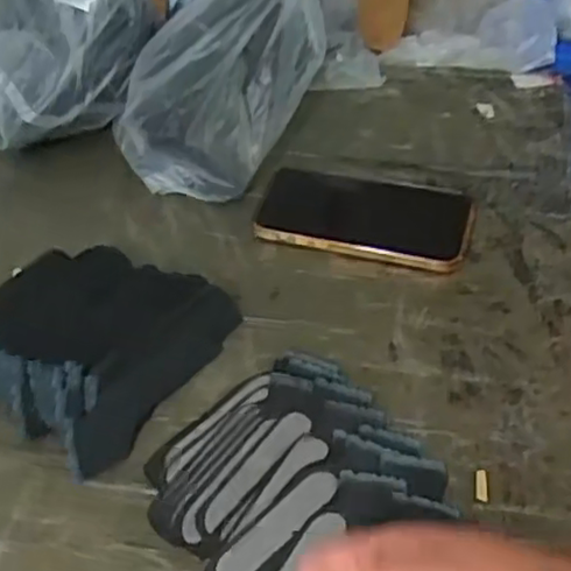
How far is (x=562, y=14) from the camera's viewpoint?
2.463 ft

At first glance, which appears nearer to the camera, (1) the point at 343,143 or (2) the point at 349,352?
(2) the point at 349,352

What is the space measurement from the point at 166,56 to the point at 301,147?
0.436ft

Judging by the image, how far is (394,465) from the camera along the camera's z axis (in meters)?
0.422

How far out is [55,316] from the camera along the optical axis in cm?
48.4

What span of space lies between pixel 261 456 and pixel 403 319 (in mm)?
135

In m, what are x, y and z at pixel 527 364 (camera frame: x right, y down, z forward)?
(0.143, 0.047, 0.478)

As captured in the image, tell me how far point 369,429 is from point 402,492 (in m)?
0.042

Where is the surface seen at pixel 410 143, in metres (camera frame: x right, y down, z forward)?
(0.098, -0.112, 0.629)

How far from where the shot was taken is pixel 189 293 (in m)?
0.504

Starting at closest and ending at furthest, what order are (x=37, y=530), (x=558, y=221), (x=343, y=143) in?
(x=37, y=530) → (x=558, y=221) → (x=343, y=143)

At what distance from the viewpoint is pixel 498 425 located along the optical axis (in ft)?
1.475

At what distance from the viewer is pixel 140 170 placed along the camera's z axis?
593 mm

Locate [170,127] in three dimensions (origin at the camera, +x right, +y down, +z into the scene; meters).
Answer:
(-0.076, -0.105, 0.521)

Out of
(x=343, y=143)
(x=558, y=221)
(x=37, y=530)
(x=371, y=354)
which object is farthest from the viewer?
(x=343, y=143)

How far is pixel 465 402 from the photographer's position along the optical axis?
46.3 centimetres

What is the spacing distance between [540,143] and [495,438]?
0.907ft

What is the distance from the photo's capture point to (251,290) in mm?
527

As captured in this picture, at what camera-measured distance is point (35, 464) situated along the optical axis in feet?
1.477

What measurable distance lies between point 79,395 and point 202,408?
7.5 centimetres

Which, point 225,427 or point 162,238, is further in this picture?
point 162,238

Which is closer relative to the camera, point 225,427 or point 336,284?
point 225,427

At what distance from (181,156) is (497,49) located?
1.035 ft
